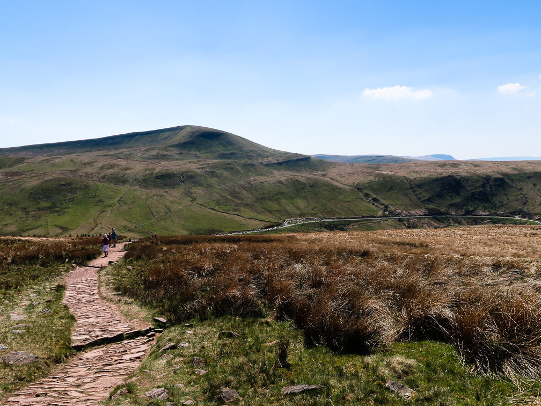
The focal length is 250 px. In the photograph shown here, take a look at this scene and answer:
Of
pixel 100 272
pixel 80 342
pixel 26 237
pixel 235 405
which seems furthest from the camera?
pixel 26 237

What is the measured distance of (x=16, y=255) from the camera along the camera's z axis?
726 inches

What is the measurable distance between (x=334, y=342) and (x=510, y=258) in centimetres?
1543

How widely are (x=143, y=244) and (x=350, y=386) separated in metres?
28.5

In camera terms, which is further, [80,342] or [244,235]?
[244,235]

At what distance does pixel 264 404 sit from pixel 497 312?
639 cm

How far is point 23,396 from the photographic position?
5.91 m

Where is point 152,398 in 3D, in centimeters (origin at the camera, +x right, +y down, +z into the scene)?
(-279, 464, 589)

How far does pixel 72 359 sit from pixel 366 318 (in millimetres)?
9505

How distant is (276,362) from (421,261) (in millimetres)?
11828

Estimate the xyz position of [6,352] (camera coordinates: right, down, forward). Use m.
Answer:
(-7.98, 4.52, 7.53)

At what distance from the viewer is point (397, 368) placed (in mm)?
5799

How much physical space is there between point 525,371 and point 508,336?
2.76ft

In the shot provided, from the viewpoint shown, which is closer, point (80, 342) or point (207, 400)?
point (207, 400)

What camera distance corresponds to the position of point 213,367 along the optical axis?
7.14 m

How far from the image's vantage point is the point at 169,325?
10392 mm

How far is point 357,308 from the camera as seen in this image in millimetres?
8519

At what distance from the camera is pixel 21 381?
6439 millimetres

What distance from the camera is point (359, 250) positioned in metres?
19.0

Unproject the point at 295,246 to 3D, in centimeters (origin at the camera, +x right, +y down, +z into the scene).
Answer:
(218, 374, 2114)

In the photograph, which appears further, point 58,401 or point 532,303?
point 532,303

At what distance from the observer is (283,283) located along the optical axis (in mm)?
11228

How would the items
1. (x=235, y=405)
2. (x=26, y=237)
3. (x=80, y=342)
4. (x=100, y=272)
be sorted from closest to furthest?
1. (x=235, y=405)
2. (x=80, y=342)
3. (x=100, y=272)
4. (x=26, y=237)
